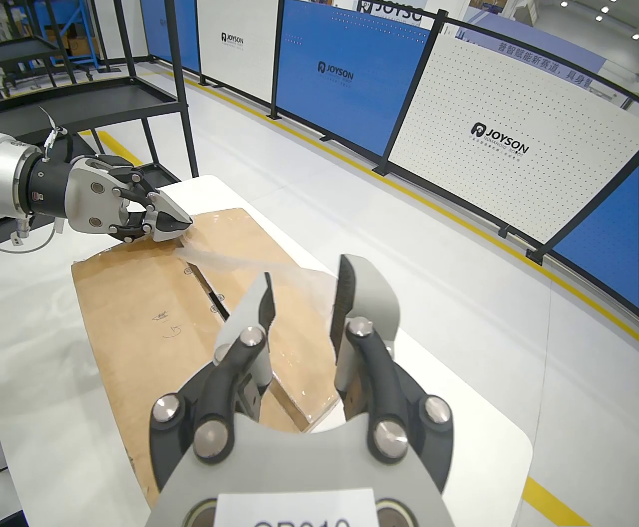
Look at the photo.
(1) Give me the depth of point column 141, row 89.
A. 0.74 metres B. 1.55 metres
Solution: A. 0.74 metres
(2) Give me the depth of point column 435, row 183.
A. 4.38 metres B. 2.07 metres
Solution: B. 2.07 metres
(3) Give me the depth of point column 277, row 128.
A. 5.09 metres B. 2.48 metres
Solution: B. 2.48 metres
